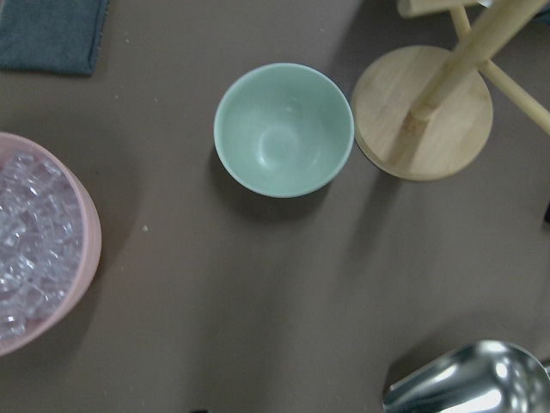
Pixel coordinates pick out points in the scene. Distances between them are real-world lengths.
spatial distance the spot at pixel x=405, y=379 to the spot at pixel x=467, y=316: 9.2 cm
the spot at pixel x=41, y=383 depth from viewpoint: 41.3 cm
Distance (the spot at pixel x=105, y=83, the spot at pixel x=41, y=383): 33.2 cm
